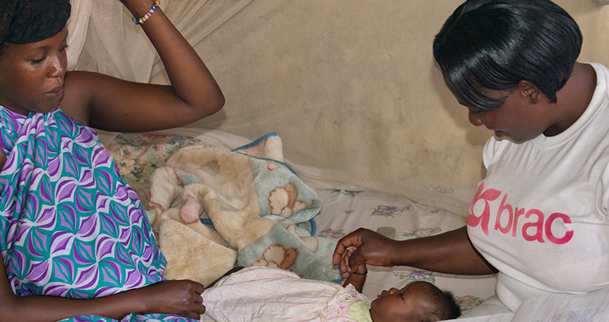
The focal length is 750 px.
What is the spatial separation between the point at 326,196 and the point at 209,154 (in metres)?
0.50

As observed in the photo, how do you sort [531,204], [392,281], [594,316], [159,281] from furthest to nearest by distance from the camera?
[392,281], [159,281], [531,204], [594,316]

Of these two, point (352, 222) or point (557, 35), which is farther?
point (352, 222)

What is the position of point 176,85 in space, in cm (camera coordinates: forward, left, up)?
(189, 32, 19)

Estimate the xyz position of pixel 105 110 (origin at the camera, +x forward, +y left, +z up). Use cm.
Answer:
(193, 51, 13)

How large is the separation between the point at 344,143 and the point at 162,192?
91 cm

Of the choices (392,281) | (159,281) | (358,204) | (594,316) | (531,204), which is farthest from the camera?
(358,204)

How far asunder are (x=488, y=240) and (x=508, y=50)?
0.49 meters

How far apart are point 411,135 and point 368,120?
0.19m

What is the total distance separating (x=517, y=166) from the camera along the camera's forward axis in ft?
5.10

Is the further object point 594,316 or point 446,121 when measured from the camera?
point 446,121

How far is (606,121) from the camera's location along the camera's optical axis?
138 centimetres

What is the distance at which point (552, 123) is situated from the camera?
4.69 feet

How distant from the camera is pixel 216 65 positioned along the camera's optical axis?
3.16 meters

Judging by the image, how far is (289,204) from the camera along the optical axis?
2667mm

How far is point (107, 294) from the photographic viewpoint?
66.3 inches

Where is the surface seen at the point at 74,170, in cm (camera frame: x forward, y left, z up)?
(172, 53, -2)

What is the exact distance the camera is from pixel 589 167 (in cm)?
137

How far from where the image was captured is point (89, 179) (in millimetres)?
1739

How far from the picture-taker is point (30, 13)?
151 centimetres

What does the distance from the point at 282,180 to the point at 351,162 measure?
546 mm

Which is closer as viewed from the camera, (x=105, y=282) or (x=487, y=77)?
(x=487, y=77)

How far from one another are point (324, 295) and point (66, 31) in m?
0.94
